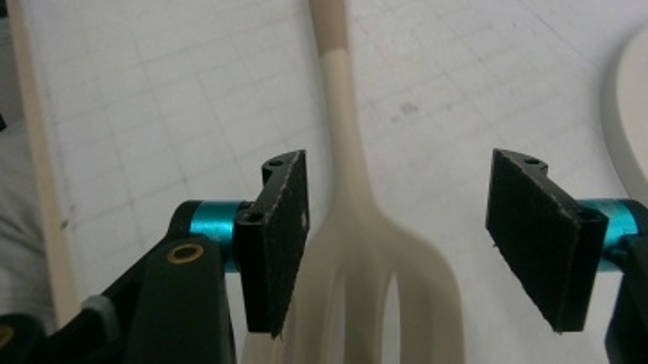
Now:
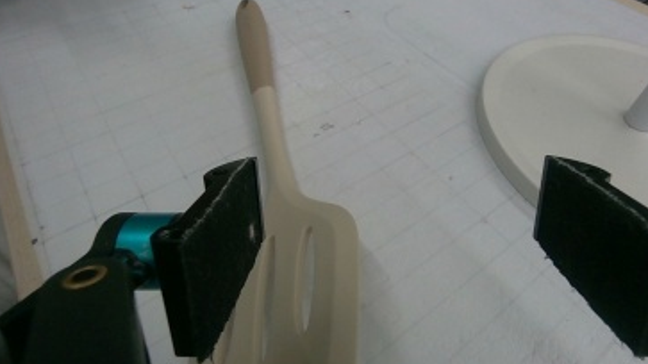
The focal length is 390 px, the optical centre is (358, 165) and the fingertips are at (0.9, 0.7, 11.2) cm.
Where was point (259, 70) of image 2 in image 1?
[331, 26]
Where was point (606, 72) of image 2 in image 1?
out of view
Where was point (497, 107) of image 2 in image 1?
[635, 106]
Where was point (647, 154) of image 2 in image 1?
out of view
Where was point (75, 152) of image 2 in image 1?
[112, 113]
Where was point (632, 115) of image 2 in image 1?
out of view
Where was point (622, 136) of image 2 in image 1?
out of view
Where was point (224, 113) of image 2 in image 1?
[284, 78]
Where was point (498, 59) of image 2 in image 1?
[640, 34]
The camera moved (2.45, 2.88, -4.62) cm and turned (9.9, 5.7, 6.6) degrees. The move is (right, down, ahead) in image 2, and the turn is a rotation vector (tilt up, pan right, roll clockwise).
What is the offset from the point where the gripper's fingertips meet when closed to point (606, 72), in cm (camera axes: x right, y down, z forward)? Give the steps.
Same point in image 1: out of view, so can't triangulate
Estimated depth: about 28.4 cm
Right of the camera: about 18.2 cm
Down from the camera: about -6.9 cm
From the fingertips = (right, down, depth) - fingertips = (18.2, -6.9, 28.4) - (0.9, 0.7, 11.2) = (17.3, -7.6, 17.2) cm
If I closed now, would that point be between the fingertips? no
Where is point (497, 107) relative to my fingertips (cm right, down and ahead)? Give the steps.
Same point in image 1: (635, 106)
Lens distortion: small
Corrected for the turn = (635, 106) rotated by (-9.9, -5.7, -6.6) degrees = (572, 148)
Disparity in x = 572 - 497 = 75 px
Pixels from centre = 572 - 358 = 214 px
Depth = (focal length * move right - pixels from centre * move ahead) / disparity = (390 * 2.45 - 214 * (-4.62)) / 75 = (955.5 - (-988.68)) / 75 = 1944.18 / 75 = 25.9 cm
Right of the camera = (x - centre x) * depth / focal length = (497 - 358) * 25.9 / 390 = 9.2 cm
Down from the camera = (y - centre y) * depth / focal length = (107 - 165) * 25.9 / 390 = -3.9 cm
From the fingertips = (right, down, depth) - fingertips = (9.2, -3.9, 25.9) - (0.9, 0.7, 11.2) = (8.3, -4.6, 14.7) cm
If I closed now, would that point be between the fingertips? no
